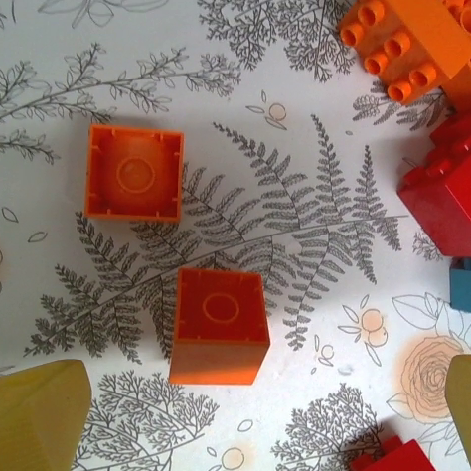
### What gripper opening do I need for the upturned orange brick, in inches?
1.2 inches.

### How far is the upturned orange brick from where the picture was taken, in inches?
5.2 inches.

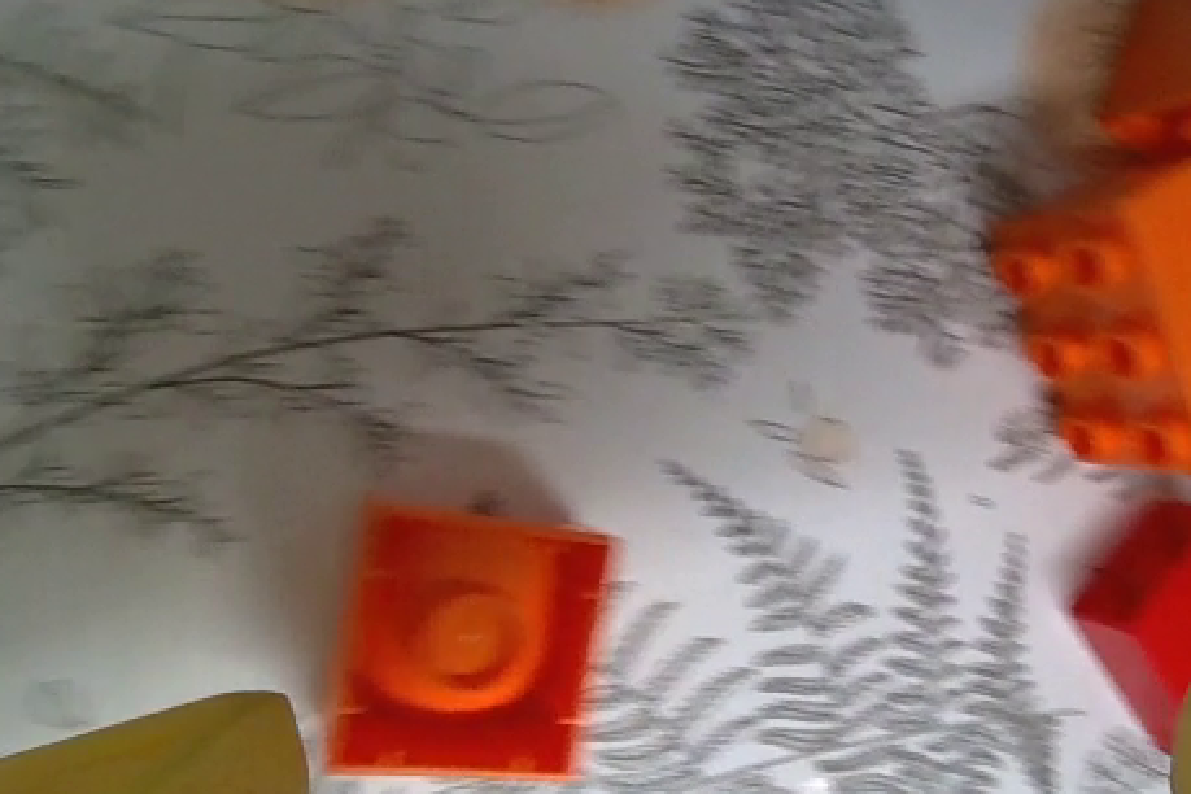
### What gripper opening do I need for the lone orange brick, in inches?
1.2 inches.

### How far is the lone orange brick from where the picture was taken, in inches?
5.0 inches.

